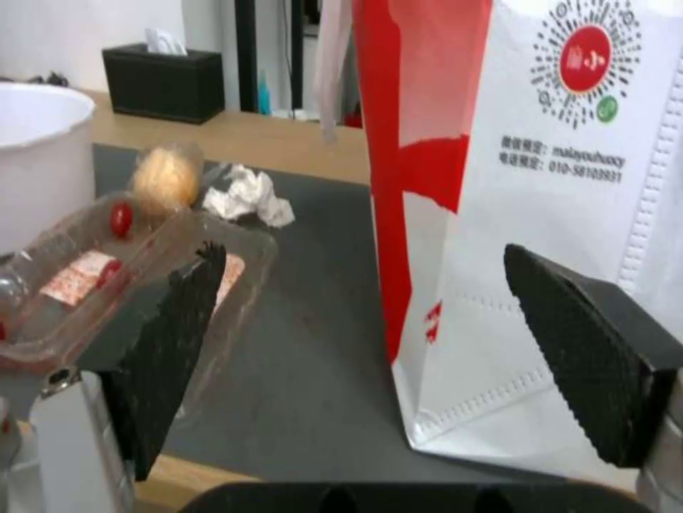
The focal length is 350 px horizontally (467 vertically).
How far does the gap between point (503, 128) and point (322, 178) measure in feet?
1.377

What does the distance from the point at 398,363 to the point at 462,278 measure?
7.9 centimetres

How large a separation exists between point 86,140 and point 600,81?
490 millimetres

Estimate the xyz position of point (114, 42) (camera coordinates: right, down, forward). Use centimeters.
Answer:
(-53.5, -37.4, 80.6)

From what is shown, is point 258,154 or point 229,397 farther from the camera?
point 258,154

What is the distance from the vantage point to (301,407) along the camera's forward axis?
27.6cm

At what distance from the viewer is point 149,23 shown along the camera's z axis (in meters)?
0.780

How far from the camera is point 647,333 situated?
7.9 cm

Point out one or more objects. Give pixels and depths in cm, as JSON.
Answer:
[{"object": "tray", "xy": [143, 264], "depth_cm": 34.2}]

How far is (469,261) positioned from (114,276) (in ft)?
0.988

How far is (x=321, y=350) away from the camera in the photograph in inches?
12.53

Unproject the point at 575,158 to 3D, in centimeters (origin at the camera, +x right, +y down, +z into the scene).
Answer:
(11.7, -3.7, 17.5)

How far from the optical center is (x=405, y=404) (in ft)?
0.846

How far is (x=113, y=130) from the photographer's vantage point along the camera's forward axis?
677 mm

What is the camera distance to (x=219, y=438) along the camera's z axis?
9.97 inches

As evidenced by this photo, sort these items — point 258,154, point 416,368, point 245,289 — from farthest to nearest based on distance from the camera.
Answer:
point 258,154 → point 245,289 → point 416,368

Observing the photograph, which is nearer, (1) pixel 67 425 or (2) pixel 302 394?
(1) pixel 67 425

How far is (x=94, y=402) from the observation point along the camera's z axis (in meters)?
0.069
